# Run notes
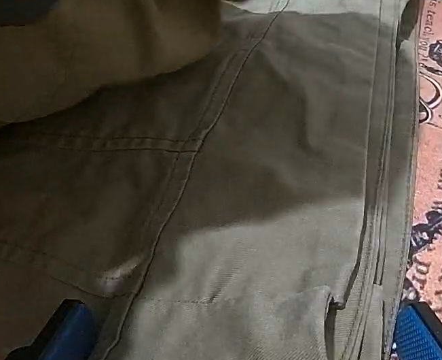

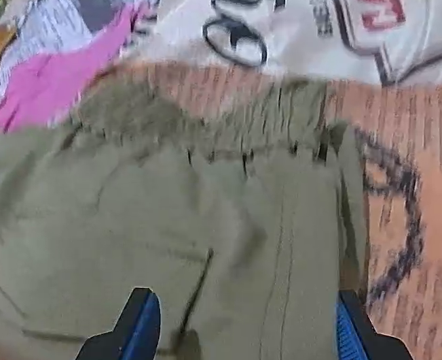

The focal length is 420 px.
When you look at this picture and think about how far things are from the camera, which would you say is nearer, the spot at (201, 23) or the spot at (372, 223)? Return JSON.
{"value": "spot at (372, 223)"}
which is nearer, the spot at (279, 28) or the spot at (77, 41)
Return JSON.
{"value": "spot at (279, 28)"}
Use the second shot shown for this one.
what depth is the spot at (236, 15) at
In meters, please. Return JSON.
{"value_m": 0.338}
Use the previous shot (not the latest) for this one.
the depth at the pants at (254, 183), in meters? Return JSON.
{"value_m": 0.133}
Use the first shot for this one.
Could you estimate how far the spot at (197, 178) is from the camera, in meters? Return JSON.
{"value_m": 0.137}
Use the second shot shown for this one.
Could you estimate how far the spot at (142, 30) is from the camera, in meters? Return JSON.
{"value_m": 0.405}
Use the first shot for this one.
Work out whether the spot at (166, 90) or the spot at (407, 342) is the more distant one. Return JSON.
{"value": "spot at (166, 90)"}
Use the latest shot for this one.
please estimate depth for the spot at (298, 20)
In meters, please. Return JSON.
{"value_m": 0.324}
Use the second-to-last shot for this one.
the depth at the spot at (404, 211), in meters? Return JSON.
{"value_m": 0.131}
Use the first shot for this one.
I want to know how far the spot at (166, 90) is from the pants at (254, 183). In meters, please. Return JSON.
{"value_m": 0.058}
